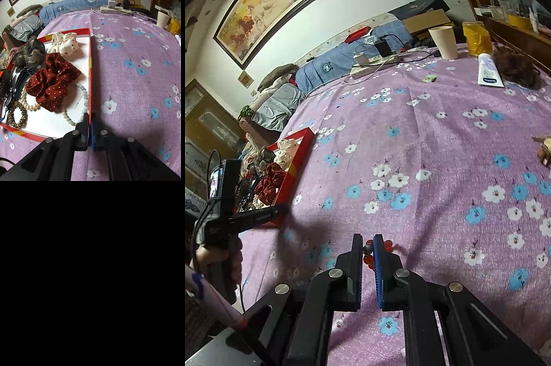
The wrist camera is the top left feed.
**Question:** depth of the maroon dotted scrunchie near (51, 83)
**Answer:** 117 millimeters

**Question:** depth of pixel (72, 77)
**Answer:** 137 millimeters

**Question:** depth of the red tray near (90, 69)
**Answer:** 131 millimeters

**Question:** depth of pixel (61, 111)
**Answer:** 130 millimeters

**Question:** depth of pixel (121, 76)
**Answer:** 152 millimeters

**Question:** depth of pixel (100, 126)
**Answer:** 88 millimeters

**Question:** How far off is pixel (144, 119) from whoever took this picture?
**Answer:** 115 millimeters

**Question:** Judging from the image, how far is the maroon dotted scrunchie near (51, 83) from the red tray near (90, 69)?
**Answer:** 62 millimeters

